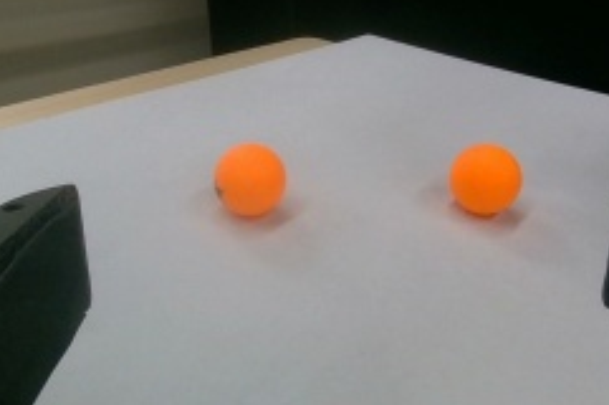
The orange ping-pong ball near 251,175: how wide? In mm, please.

37 mm.

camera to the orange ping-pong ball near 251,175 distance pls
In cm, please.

29.2 cm.

